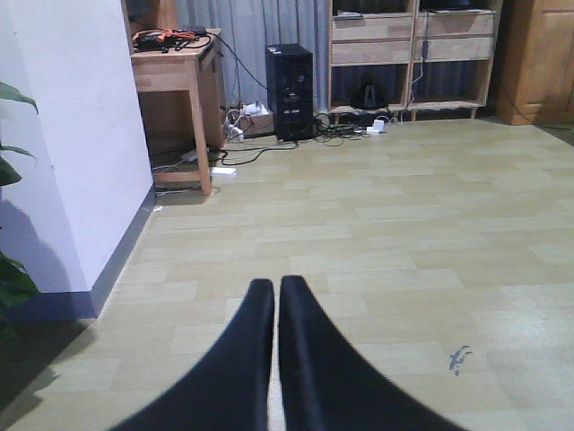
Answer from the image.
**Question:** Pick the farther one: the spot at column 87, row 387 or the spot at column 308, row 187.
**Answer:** spot at column 308, row 187

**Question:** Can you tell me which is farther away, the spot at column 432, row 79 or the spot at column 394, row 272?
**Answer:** spot at column 432, row 79

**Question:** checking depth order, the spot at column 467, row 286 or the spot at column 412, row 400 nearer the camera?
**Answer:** spot at column 412, row 400

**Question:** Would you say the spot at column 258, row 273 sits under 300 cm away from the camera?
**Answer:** Yep

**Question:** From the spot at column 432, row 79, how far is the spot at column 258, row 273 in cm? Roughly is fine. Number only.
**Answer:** 270

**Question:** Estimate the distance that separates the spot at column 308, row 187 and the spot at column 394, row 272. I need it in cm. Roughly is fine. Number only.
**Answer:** 86

